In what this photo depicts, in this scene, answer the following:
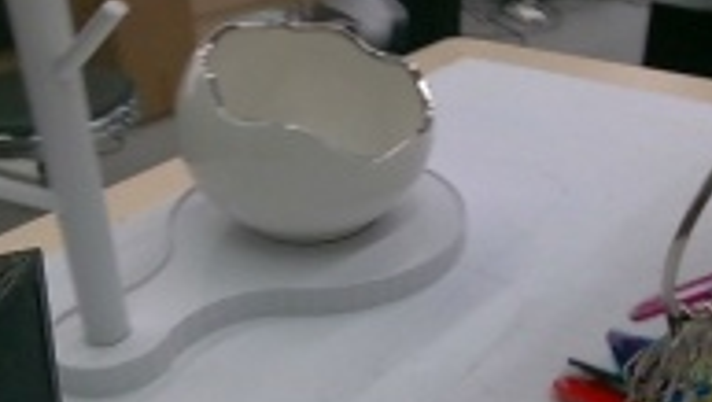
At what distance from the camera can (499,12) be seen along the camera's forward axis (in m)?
3.459

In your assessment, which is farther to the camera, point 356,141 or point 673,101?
point 673,101

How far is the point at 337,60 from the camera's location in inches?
18.43

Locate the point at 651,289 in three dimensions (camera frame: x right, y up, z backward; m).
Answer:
(0.149, -0.045, -0.401)

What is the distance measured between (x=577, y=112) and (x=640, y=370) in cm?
36.3

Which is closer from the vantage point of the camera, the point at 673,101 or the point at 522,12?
the point at 673,101

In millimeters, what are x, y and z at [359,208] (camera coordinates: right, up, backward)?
(2, -4, -398)

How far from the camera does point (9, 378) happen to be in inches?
3.07

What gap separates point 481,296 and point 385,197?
0.069 meters

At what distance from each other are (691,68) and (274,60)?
2.093 metres

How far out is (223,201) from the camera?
0.400m

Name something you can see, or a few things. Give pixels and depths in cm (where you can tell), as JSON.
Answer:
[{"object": "coloured tags", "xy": [647, 385], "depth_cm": 29.5}, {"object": "egg-shaped white bowl", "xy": [308, 134]}]

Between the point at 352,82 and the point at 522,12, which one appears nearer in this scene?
the point at 352,82

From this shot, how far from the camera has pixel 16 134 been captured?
115.4cm

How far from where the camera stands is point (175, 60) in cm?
235.1

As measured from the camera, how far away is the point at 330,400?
0.332 meters

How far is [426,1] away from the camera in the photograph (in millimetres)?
1642

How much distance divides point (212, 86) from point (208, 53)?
3.2 centimetres
